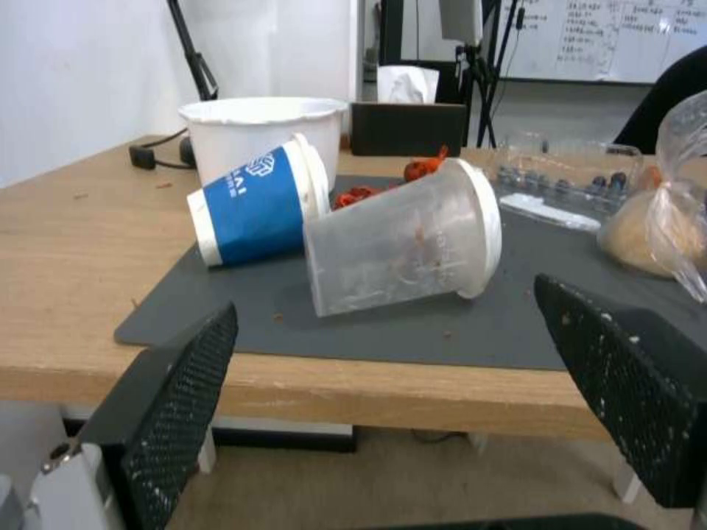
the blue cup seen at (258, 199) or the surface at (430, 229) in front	surface at (430, 229)
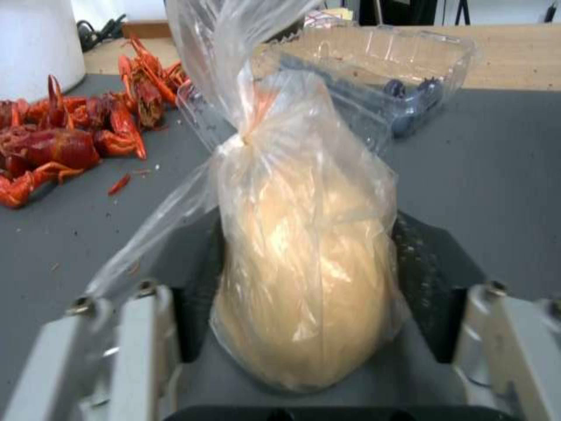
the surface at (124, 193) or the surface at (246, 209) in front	surface at (246, 209)
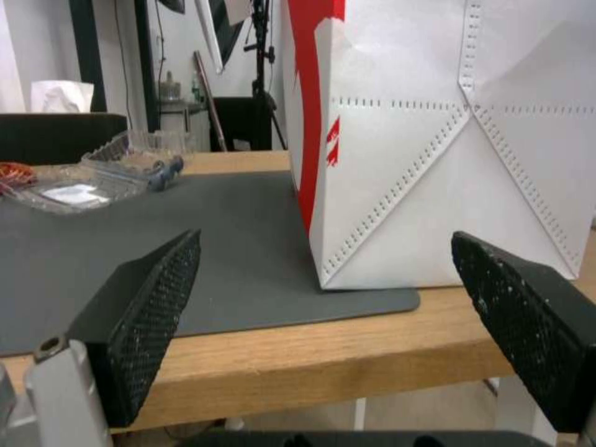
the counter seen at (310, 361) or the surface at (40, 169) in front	counter seen at (310, 361)
